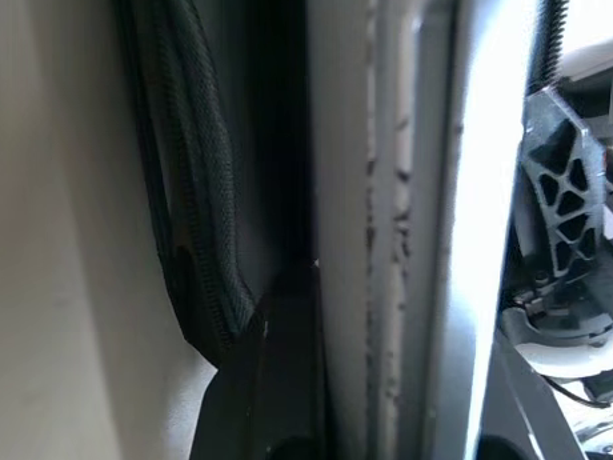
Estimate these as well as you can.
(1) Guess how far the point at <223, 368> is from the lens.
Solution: Looks like 0.067 m.
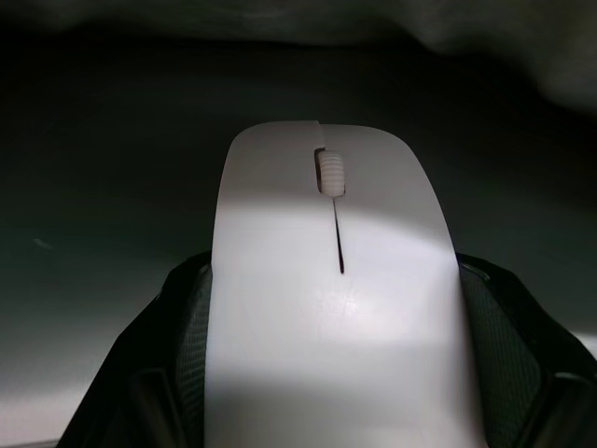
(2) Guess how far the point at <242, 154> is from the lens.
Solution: Looks like 0.101 m.
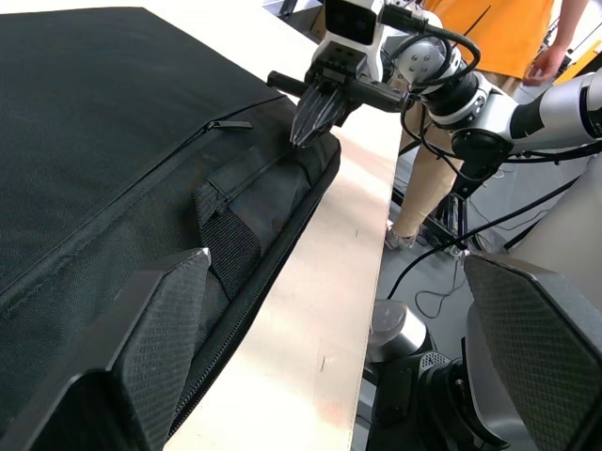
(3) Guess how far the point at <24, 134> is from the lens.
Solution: Looks like 0.221 m.
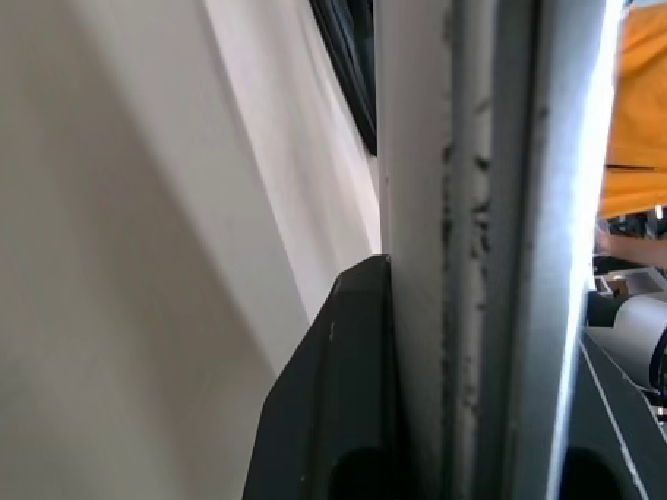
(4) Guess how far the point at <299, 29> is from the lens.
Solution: Looks like 0.324 m.
